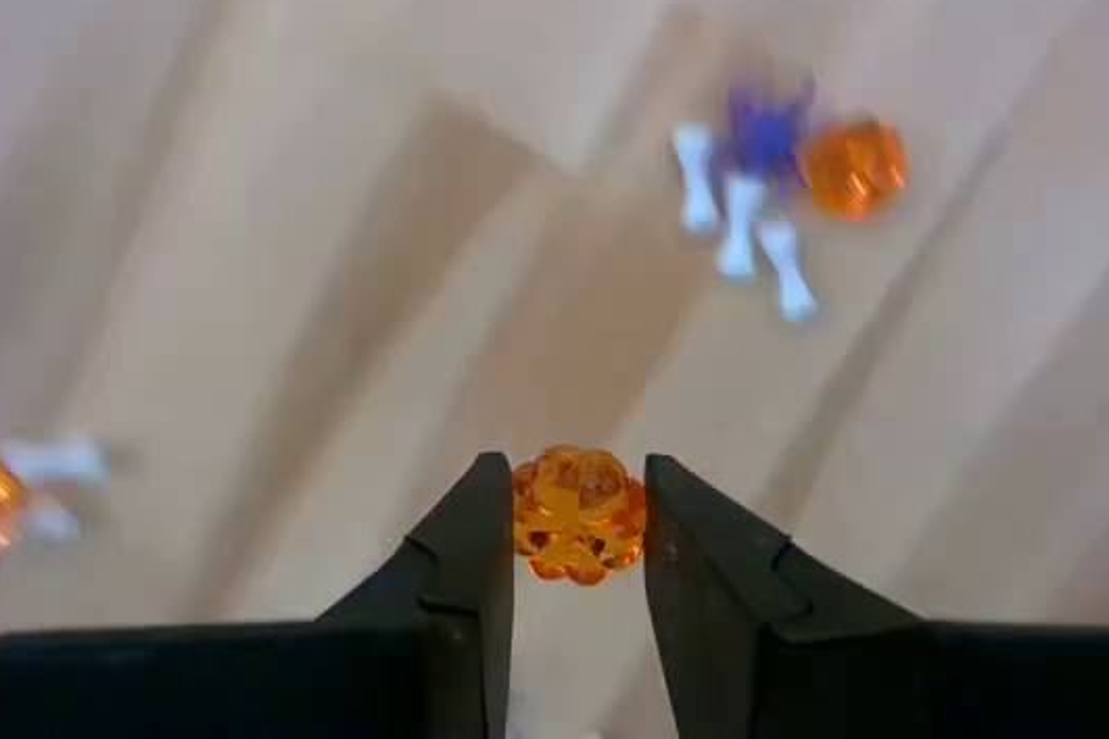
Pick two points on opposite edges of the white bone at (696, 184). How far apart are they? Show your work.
Actual size ≈ 2.7 cm
Endpoints: (693, 123), (699, 231)
Size in the image = √((699 - 693)² + (231 - 123)²) = 108 px
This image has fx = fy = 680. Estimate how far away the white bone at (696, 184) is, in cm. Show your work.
Depth = focal length · actual size / size in the image = 680 · 2.7 / 108 = 17.0 cm
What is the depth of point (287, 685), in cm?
3.6
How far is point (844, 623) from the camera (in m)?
0.06
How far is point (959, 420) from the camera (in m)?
0.19
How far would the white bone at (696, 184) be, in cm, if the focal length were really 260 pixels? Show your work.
Depth = focal length · actual size / size in the image = 260 · 2.7 / 108 = 6.5 cm
